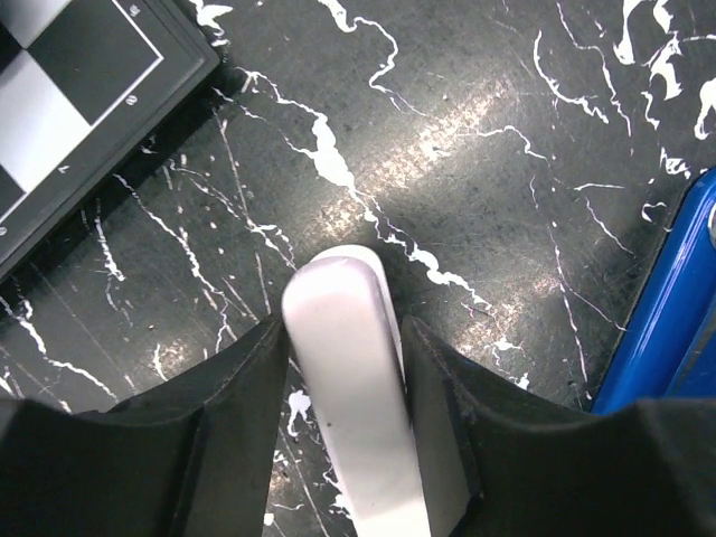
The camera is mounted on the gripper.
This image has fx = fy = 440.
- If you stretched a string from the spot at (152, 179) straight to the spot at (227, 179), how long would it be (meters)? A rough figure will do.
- Roughly 0.03 meters.
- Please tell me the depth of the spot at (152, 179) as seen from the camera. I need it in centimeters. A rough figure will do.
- The camera is 17 centimeters from the spot at (152, 179).
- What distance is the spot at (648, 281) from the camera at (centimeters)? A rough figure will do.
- 16 centimeters.
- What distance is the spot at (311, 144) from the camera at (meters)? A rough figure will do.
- It's roughly 0.17 meters from the lens.
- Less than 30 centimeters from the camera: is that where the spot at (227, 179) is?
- yes
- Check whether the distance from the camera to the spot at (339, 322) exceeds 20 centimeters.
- no
